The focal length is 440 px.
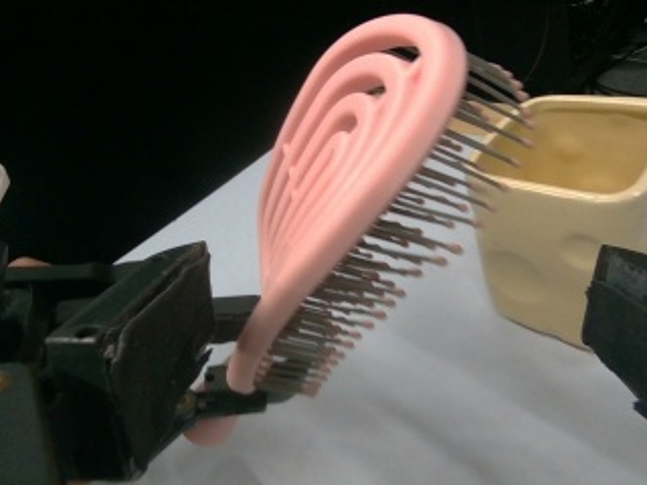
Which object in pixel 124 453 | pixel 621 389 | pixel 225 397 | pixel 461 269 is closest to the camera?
pixel 124 453

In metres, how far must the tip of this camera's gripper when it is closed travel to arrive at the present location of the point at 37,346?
0.13

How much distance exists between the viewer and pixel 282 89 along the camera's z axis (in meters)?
1.28

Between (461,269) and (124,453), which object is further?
(461,269)

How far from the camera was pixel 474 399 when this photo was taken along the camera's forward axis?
238 mm

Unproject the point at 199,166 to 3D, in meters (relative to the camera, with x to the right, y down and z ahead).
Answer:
(-0.331, -0.204, 1.204)

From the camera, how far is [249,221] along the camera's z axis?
0.47 metres

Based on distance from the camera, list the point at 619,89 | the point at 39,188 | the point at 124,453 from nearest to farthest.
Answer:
1. the point at 124,453
2. the point at 39,188
3. the point at 619,89

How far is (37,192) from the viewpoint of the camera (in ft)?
3.26

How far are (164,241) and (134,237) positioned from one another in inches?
28.41

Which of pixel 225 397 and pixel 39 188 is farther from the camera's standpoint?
pixel 39 188

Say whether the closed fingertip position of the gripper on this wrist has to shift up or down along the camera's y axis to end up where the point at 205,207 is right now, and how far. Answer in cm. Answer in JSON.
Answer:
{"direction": "up", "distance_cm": 4.8}

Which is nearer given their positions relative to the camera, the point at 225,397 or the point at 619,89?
the point at 225,397

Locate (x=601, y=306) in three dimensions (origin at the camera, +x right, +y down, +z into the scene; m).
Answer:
(0.055, 0.013, 0.083)

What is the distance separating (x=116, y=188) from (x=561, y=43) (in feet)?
4.58

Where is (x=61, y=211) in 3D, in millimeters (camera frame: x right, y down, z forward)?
(-591, -71, 1034)

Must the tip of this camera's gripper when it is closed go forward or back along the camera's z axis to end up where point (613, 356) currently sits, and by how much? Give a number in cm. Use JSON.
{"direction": "back", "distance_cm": 3.1}

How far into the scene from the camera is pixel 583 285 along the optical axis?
0.639 feet

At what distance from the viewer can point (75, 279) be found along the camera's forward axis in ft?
0.56

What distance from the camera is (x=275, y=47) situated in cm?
122.4

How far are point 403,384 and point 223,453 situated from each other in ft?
0.39

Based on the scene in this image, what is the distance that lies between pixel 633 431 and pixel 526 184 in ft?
0.42

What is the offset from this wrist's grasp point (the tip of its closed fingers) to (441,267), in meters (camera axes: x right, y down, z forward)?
(0.071, 0.012, 0.209)

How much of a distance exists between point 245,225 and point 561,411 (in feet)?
1.10

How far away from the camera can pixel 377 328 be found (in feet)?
0.98

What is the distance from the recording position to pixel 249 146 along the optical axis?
1275 millimetres

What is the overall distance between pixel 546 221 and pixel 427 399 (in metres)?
0.12
